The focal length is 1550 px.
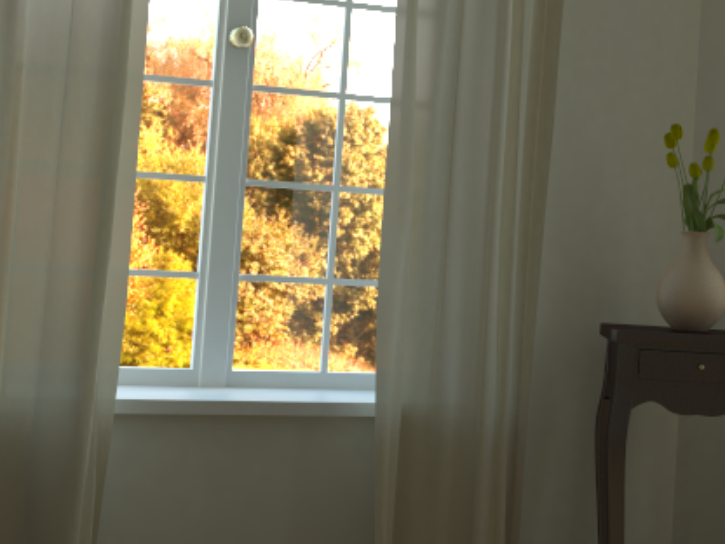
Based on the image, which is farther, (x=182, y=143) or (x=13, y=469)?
(x=182, y=143)

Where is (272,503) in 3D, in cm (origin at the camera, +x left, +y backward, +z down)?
(25, -452, 65)

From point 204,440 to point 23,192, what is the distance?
0.87 metres

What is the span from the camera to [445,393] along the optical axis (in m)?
4.49

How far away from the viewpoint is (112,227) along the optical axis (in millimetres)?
4077

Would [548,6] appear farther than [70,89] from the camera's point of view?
Yes

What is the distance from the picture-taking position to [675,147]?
15.9 feet

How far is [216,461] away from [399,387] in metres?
0.55

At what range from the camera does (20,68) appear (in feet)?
13.5

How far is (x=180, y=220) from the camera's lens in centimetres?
472

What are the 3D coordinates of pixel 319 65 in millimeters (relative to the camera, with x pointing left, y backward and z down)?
(133, -4826, -645)

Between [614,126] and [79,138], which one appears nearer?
[79,138]

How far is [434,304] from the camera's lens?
4.50m

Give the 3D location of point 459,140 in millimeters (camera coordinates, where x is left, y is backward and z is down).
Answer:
(-279, -4452, -380)

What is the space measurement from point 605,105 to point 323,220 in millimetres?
953

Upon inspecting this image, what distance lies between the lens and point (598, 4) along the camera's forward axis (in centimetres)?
476

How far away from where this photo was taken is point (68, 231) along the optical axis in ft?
13.4

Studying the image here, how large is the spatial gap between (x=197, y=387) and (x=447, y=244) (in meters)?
0.87

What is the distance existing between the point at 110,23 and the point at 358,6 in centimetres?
102

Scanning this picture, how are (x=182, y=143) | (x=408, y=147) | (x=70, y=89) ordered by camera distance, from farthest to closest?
(x=182, y=143), (x=408, y=147), (x=70, y=89)

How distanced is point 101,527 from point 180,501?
22 cm

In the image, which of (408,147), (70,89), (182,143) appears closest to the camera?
(70,89)

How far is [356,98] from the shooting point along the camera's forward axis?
15.9 feet
